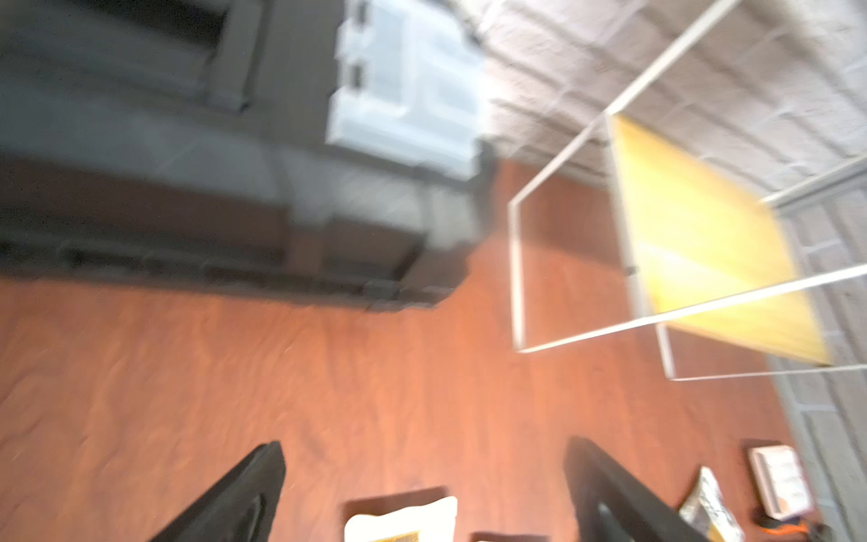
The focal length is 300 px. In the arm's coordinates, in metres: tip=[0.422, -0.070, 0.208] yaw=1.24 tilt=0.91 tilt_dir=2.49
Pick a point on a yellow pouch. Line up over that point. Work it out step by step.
Yellow pouch: at (403, 518)
Spot straight below the gripper: (343, 422)
Gap right in the image ≈ 0.056 m
Gap up in the image ≈ -0.071 m
Image right, in the arm's axes = (cos(yaw), sin(yaw)) = (cos(1.24), sin(1.24)) = (0.325, 0.946)
Image up, in the arm's axes = (-sin(yaw), cos(yaw)) = (-0.946, 0.325)
Move = gap right × image right + gap up × image up = 0.056 × (0.325, 0.946) + (-0.071) × (-0.946, 0.325) = (0.085, 0.030) m
Target = tip + move = (0.422, -0.070) + (0.085, 0.030) = (0.507, -0.040) m
Distance to move = √(0.085² + 0.030²) = 0.090 m
Lined up before moving (within 0.02 m)? 0.090 ≥ 0.02, so no
